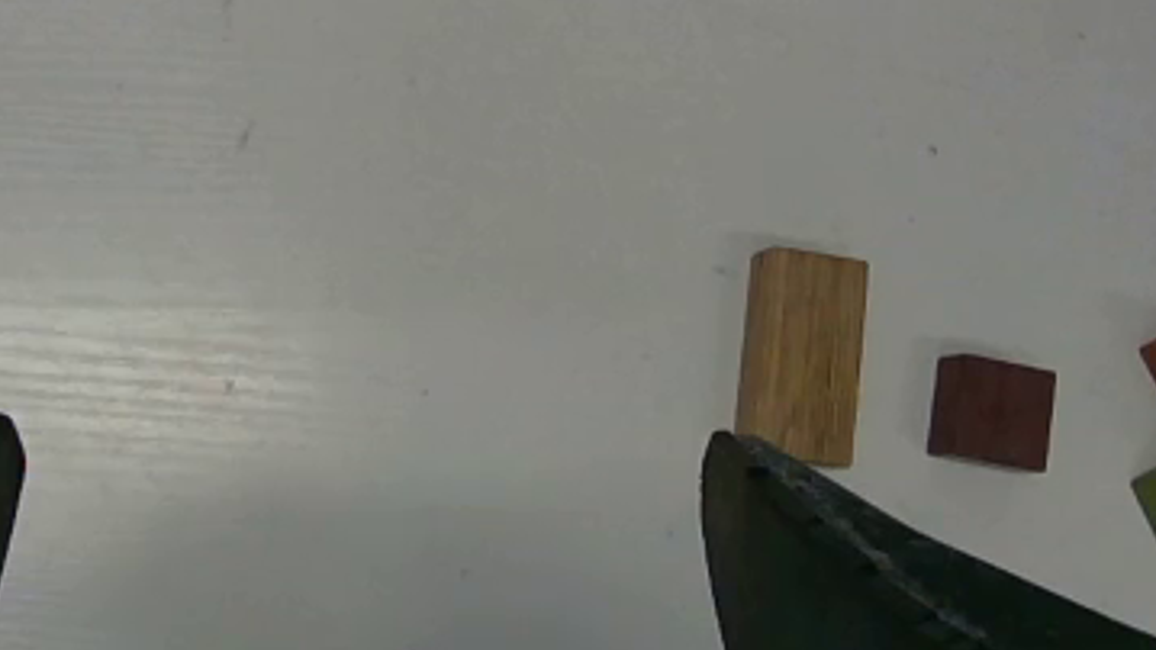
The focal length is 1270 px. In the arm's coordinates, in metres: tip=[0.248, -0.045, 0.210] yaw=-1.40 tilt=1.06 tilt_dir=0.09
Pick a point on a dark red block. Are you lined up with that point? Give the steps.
Dark red block: at (993, 410)
Where the gripper would land if lowered vertically: (277, 494)
Error right in the picture ≈ 0.201 m
Error up in the picture ≈ 0.024 m
Picture right, in the arm's axes = (cos(yaw), sin(yaw)) = (cos(-1.40), sin(-1.40)) = (0.170, -0.985)
Picture up, in the arm's axes = (-sin(yaw), cos(yaw)) = (0.985, 0.170)
Move = error right × picture right + error up × picture up = 0.201 × (0.170, -0.985) + 0.024 × (0.985, 0.170) = (0.058, -0.194) m
New position = tip + move = (0.248, -0.045) + (0.058, -0.194) = (0.306, -0.239) m
Length of the move = √(0.058² + (-0.194)²) = 0.202 m
Lined up (within 0.02 m)? 0.202 ≥ 0.02, so no
